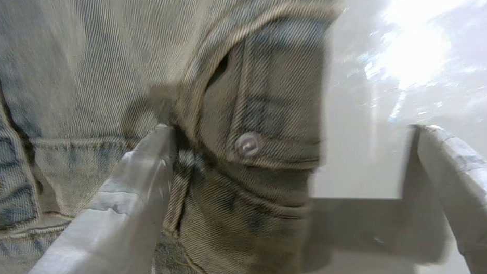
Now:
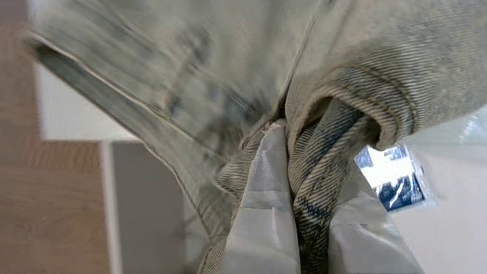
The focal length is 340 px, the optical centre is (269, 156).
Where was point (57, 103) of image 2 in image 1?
out of view
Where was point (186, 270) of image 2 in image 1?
out of view
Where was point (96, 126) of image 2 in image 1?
out of view
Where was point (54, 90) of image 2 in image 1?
out of view
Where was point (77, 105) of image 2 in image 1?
out of view
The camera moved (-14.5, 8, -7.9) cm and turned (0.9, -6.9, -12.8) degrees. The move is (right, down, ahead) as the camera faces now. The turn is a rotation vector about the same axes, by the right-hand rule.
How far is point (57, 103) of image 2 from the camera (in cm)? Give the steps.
In image 1: out of view, so can't triangulate
Depth: about 36.1 cm
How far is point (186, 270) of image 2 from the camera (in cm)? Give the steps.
In image 1: out of view, so can't triangulate
Depth: about 58.0 cm
